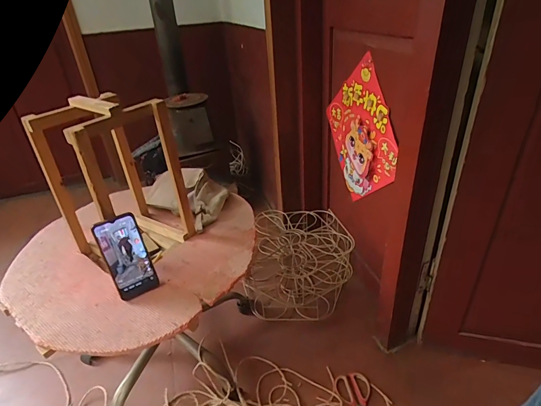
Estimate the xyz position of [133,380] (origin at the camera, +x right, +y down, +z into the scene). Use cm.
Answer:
(-33.3, 43.2, 83.7)

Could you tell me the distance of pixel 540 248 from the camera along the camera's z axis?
0.77 m

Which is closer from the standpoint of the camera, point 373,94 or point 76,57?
point 373,94

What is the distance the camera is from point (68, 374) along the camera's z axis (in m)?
0.95

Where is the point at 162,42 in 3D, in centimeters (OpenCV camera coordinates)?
(-43.0, -63.8, 136.8)

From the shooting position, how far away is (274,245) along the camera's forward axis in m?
1.17

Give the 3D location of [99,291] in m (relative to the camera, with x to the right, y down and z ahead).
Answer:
(-0.335, 0.174, 0.675)

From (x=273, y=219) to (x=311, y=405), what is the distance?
1.950 ft

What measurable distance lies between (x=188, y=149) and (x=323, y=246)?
2.189 ft

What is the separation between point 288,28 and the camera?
93.0 cm

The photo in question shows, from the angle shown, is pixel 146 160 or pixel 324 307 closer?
pixel 324 307

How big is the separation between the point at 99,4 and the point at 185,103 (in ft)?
1.69

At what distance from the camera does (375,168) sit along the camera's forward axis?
91.2 cm

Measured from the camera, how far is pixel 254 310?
1.08 metres

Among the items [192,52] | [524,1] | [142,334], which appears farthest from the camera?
[192,52]

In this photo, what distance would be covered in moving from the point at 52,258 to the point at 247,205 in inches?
18.45

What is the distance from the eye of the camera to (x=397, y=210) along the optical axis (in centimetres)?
85.0

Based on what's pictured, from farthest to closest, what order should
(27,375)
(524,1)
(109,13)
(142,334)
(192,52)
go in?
(192,52)
(109,13)
(27,375)
(142,334)
(524,1)

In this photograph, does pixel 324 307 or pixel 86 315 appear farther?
pixel 324 307

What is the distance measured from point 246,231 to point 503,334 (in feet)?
2.28

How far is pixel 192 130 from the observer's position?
1.33 metres

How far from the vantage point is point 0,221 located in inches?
58.35

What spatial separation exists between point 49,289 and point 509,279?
1.02 meters
